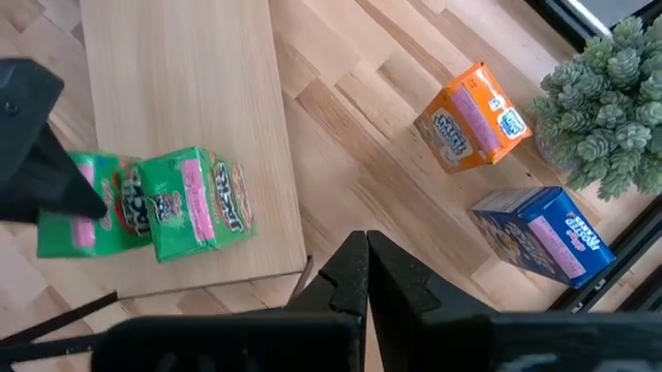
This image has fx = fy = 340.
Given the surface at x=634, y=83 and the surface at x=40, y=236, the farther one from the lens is the surface at x=634, y=83.
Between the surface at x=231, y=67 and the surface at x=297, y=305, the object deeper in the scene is the surface at x=231, y=67.
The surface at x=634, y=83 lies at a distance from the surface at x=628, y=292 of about 0.247 m.
